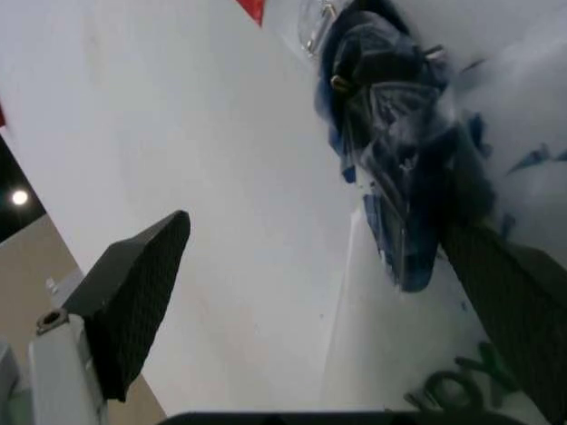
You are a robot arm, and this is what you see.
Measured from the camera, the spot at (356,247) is 189 mm away.
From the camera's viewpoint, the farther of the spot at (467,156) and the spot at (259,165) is the spot at (259,165).
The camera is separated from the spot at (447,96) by 109 mm.
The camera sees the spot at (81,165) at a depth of 473 mm.
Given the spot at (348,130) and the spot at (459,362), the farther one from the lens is the spot at (459,362).
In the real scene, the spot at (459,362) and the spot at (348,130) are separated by 111 mm, point to point.
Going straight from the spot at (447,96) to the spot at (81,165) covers 535 mm.
